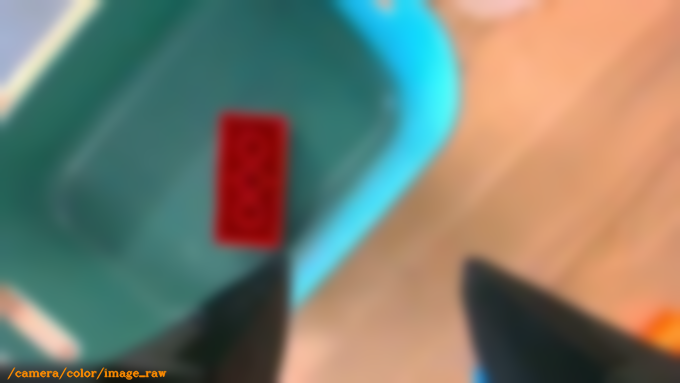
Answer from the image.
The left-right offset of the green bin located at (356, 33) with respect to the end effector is 0.2 in to the left.
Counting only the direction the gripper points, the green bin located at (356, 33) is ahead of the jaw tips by 5.8 in.
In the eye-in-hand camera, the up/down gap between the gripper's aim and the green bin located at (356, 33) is 2.3 in up.
